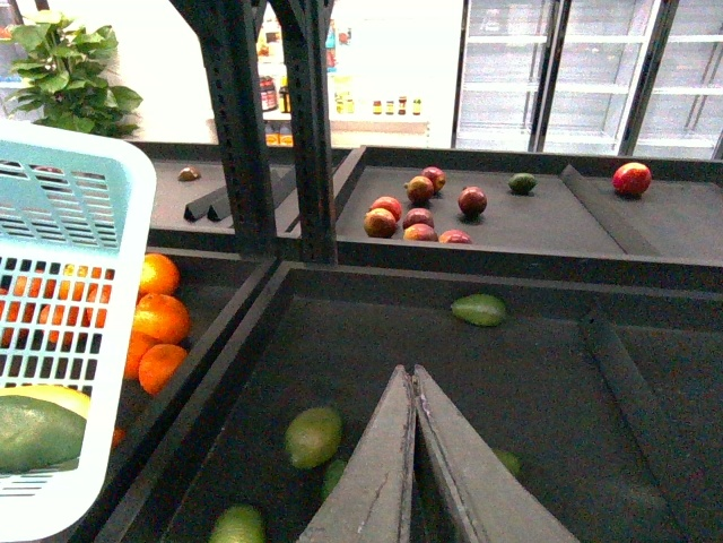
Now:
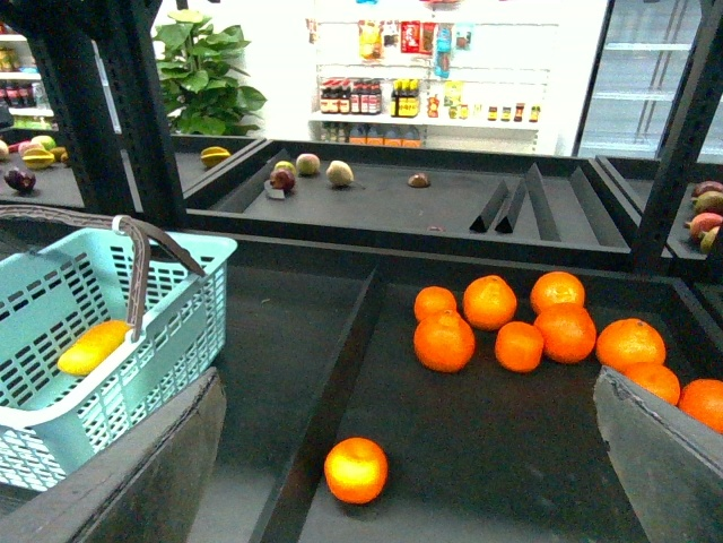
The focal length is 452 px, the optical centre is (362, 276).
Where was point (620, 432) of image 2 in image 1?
on the gripper
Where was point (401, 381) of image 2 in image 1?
hidden
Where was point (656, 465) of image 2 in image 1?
on the gripper
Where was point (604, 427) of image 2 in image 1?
on the gripper
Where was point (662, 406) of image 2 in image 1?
on the gripper
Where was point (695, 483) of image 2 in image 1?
on the gripper
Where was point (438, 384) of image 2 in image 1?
hidden
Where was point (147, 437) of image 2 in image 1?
on the gripper
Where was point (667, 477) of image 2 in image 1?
on the gripper
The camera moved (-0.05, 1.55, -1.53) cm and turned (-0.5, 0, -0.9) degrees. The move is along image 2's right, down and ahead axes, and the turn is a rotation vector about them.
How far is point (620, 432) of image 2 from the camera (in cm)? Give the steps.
Match in image 1: it moves with the camera, so can't triangulate
Depth by eye ~ 8.9 cm
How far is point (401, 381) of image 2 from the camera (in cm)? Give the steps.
Match in image 1: hidden, so can't triangulate
Depth by eye ~ 70.2 cm
